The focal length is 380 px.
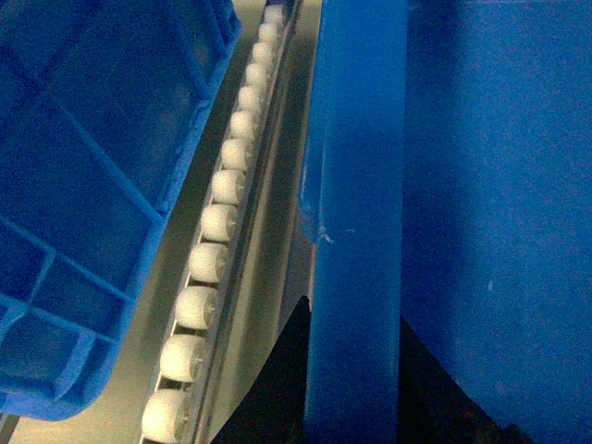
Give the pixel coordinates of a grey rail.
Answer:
[241, 305]

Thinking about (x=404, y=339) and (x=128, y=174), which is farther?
(x=128, y=174)

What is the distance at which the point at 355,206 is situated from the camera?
0.068m

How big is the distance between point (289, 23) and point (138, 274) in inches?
13.73

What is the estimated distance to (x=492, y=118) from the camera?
0.228m

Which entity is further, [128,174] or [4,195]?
[128,174]

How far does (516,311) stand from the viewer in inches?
8.03

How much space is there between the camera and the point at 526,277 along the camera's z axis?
20.6 cm

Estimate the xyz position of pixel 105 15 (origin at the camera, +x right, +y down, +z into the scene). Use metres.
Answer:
(-0.114, -0.124, 0.213)

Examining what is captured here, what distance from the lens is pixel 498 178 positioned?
0.724 feet

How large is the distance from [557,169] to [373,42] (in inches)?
7.69

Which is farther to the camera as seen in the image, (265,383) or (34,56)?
(34,56)

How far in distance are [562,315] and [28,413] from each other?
0.946 feet

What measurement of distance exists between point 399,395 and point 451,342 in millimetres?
148

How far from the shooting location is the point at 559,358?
0.640 feet

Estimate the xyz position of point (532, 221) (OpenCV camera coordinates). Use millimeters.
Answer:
(132, -5, 215)

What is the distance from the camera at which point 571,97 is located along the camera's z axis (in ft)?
0.748

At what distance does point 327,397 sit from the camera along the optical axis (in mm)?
63
